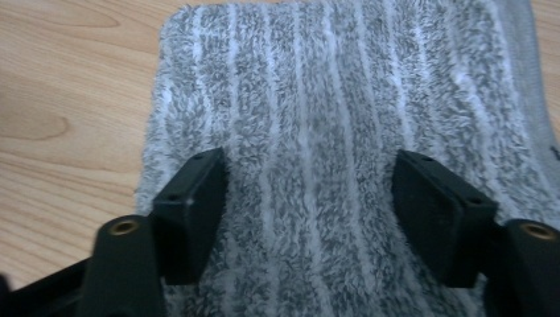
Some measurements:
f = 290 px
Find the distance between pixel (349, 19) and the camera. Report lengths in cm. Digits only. 12.0
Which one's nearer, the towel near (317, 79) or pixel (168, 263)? pixel (168, 263)
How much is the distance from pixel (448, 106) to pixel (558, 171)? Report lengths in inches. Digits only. 1.5
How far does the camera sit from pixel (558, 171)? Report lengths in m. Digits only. 0.092
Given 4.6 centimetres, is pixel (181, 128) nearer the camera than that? No
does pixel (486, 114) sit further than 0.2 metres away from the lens No
